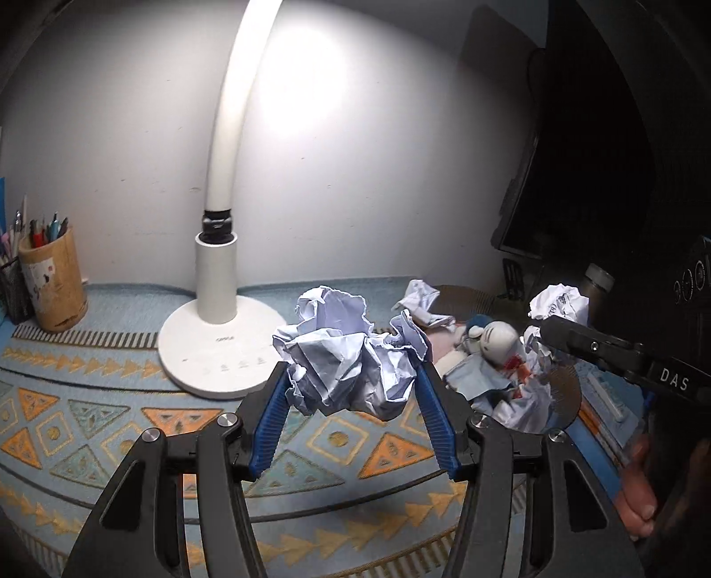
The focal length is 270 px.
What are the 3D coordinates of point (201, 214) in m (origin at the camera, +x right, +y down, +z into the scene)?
(-0.189, -0.102, 0.293)

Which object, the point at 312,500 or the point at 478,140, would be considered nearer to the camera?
the point at 312,500

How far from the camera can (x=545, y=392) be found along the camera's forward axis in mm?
215

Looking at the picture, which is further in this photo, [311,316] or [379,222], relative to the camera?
[379,222]

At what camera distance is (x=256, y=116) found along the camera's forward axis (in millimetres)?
250

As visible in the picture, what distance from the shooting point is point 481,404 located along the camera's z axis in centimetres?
22.1

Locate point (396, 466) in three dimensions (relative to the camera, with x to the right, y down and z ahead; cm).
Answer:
(4.1, 15.7, 21.7)

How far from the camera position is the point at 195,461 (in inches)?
2.42

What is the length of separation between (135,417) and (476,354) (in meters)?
0.349

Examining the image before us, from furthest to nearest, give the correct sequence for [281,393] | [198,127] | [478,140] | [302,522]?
[478,140], [198,127], [302,522], [281,393]

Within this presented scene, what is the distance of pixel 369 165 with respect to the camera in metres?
0.333

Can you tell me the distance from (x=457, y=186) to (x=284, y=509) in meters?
0.470

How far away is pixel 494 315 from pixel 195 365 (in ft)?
1.416

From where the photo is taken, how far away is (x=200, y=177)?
26.7cm

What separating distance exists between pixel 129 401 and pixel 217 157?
0.248 metres

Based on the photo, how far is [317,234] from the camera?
0.366 m

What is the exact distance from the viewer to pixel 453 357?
10.95 inches

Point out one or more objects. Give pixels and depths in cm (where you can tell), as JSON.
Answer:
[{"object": "plush toy", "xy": [497, 342], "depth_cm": 23.9}, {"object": "white desk lamp", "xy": [220, 351], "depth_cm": 26.1}, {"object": "wooden pen holder", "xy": [53, 284]}]
